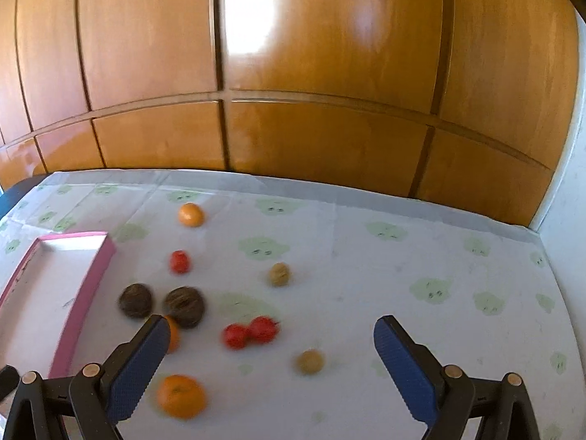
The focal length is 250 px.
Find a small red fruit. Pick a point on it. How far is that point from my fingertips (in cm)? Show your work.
Where the fingertips would meet: at (274, 311), depth ≈ 12.9 cm
Small red fruit: at (264, 327), depth ≈ 23.6 cm
Forward = object depth − fingertip depth = 23.6 − 12.9 = 10.7 cm
Right of the fingertips ≈ -0.9 cm
Down from the fingertips ≈ 4.6 cm
Total distance = √(forward² + right² + down²) = √(10.7² + (-0.9)² + 4.6²) = 11.7 cm
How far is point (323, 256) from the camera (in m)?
0.330
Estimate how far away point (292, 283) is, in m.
0.299
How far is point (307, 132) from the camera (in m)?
0.428
